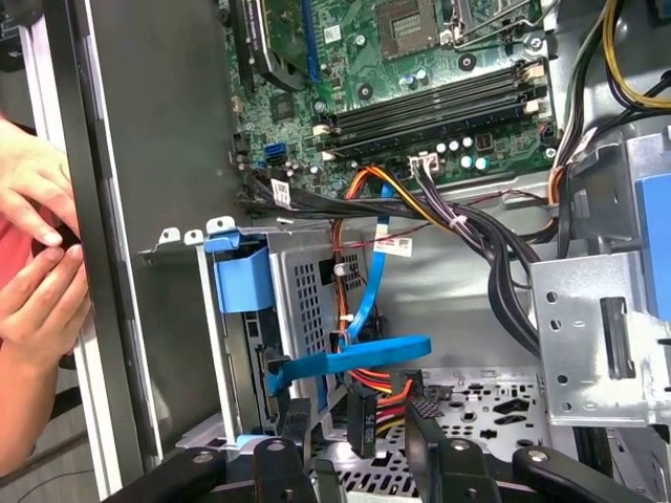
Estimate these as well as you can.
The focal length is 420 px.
Question: Camera-to-spot at [667, 170] range? Answer in a sentence.
Answer: Measured from the camera, the spot at [667, 170] is 13.3 cm away.

Question: What's the depth of the spot at [109, 479] in this frame? Answer in a sentence.
Answer: The camera sees the spot at [109, 479] at a depth of 49.6 cm.

Question: How big is the depth gap between the spot at [441, 337] and the spot at [636, 474]? Answer in a sentence.
Answer: The depth offset of the spot at [441, 337] relative to the spot at [636, 474] is 15.6 cm.

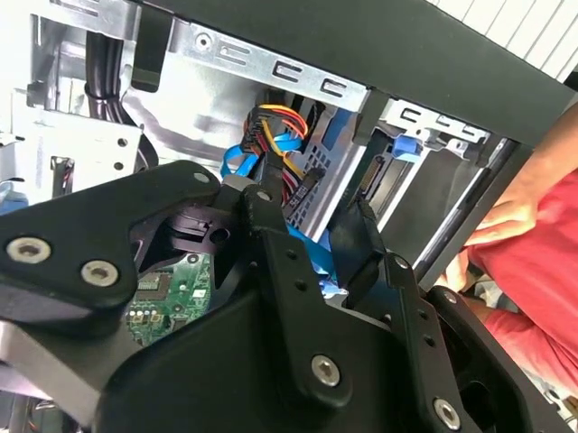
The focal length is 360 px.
Question: Camera-to-spot at [256, 327] range? Answer in a sentence.
Answer: Measured from the camera, the spot at [256, 327] is 7.4 cm away.

Question: What's the depth of the spot at [389, 292] in this frame? Answer in a sentence.
Answer: The camera sees the spot at [389, 292] at a depth of 10.3 cm.

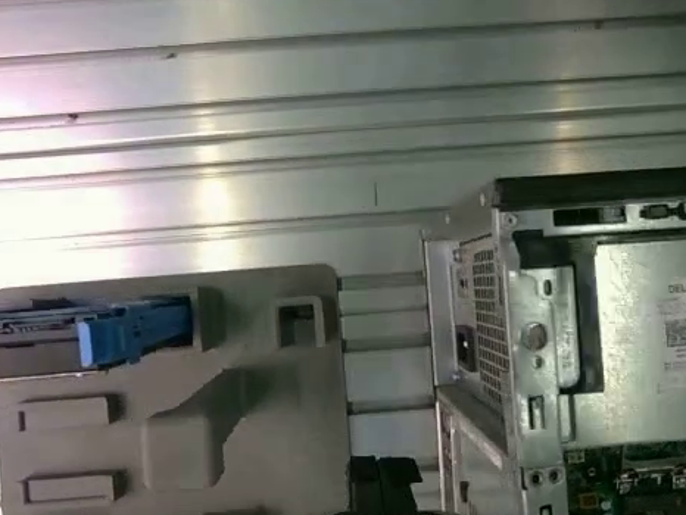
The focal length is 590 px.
Question: Camera-to-spot at [234, 355] range? Answer in a sentence.
Answer: Measured from the camera, the spot at [234, 355] is 36.5 cm away.

Question: What's the depth of the spot at [46, 368] in this frame? Answer in a sentence.
Answer: The camera sees the spot at [46, 368] at a depth of 21.6 cm.

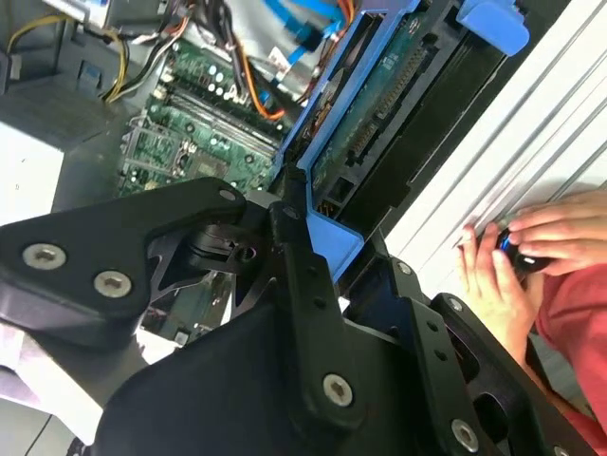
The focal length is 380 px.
Question: Camera-to-spot at [147, 67] range? Answer in a sentence.
Answer: Measured from the camera, the spot at [147, 67] is 39.6 cm away.

Question: What's the depth of the spot at [302, 240] in this frame? Answer in a sentence.
Answer: The camera sees the spot at [302, 240] at a depth of 10.3 cm.

